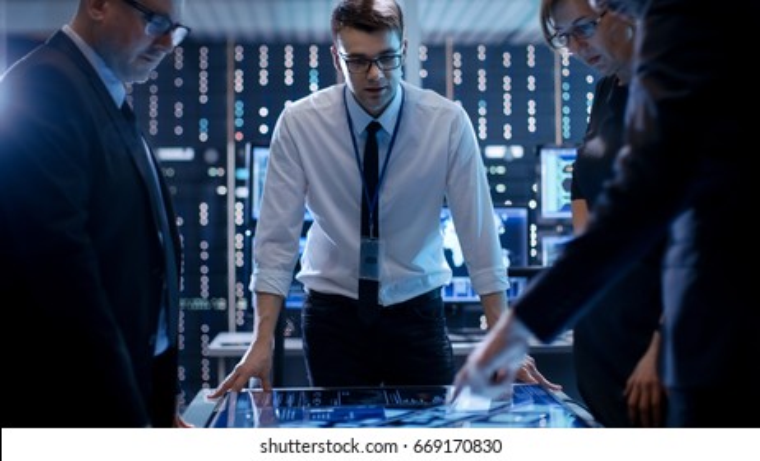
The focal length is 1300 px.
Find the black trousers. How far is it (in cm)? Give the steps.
Location: (377, 343)
Opposite edges: (303, 338), (451, 348)
Size in pixels = √((451 - 303)² + (348 - 338)²) = 148 px
Actual size ≈ 37.3 cm
Depth = focal length × actual size / size in pixels = 1300 × 37.3 / 148 = 327.6 cm
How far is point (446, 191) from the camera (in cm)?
334.1
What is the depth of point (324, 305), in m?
3.282
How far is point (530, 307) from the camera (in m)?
2.183
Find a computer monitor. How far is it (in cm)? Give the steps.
Location: (509, 251)
Opposite edges: (443, 288), (527, 216)
Size in pixels = √((527 - 443)² + (288 - 216)²) = 111 px
Actual size ≈ 42.6 cm
Depth = focal length × actual size / size in pixels = 1300 × 42.6 / 111 = 498.9 cm
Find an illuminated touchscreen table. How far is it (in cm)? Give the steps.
Location: (393, 410)
Opposite edges: (196, 414), (591, 417)
Size in pixels = √((591 - 196)² + (417 - 414)²) = 395 px
Actual size ≈ 82.0 cm
Depth = focal length × actual size / size in pixels = 1300 × 82.0 / 395 = 269.9 cm
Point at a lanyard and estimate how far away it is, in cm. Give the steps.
Location: (359, 160)
Opposite edges: (344, 88), (372, 232)
Size in pixels = √((372 - 344)² + (232 - 88)²) = 147 px
Actual size ≈ 36.7 cm
Depth = focal length × actual size / size in pixels = 1300 × 36.7 / 147 = 324.6 cm
